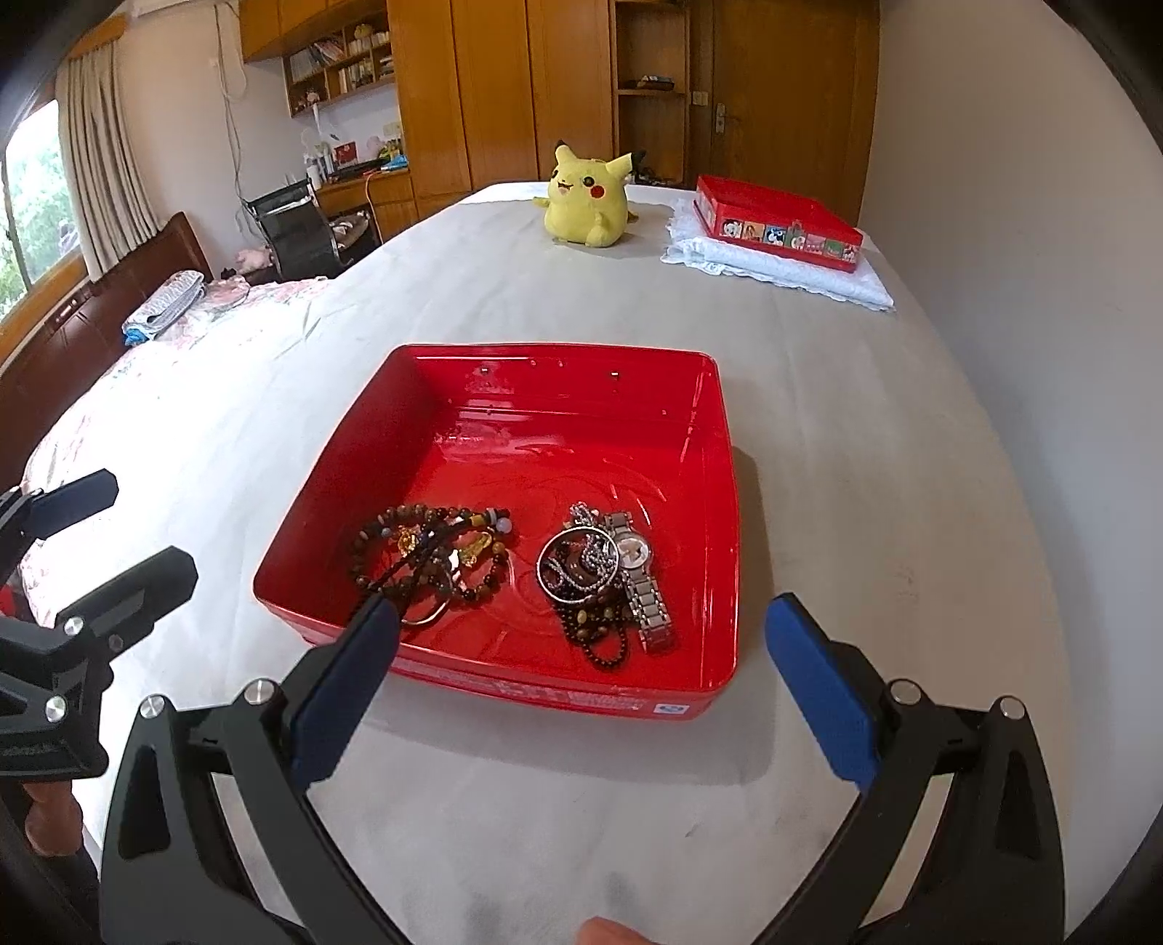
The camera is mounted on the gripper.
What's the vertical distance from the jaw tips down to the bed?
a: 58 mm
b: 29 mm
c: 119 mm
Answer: c
